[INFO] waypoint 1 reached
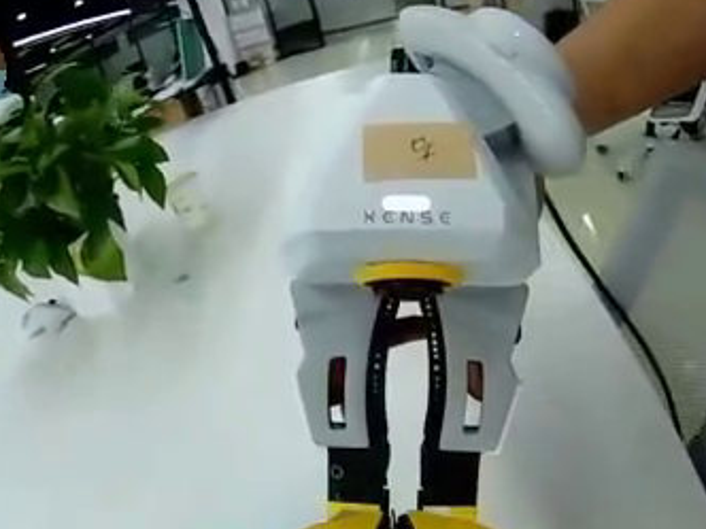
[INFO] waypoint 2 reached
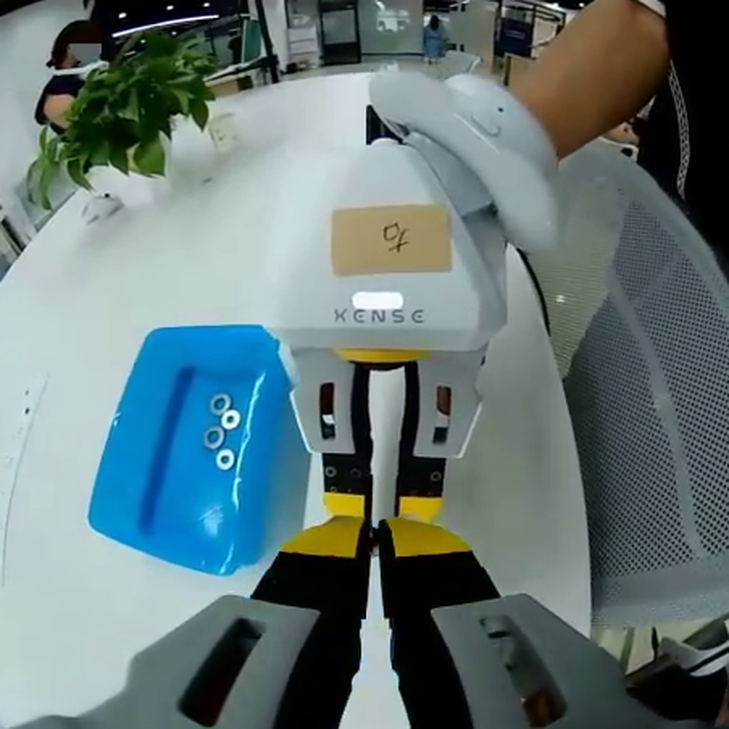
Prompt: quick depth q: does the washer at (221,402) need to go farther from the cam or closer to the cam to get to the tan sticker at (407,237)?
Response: closer

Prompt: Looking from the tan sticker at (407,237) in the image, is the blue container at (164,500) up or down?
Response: down

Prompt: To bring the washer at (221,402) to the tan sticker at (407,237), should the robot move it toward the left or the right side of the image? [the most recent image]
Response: right

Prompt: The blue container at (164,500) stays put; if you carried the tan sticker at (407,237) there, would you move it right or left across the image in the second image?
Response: left

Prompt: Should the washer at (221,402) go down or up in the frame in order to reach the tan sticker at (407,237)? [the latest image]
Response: up

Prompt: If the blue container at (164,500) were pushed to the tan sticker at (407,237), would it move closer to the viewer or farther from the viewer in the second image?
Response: closer

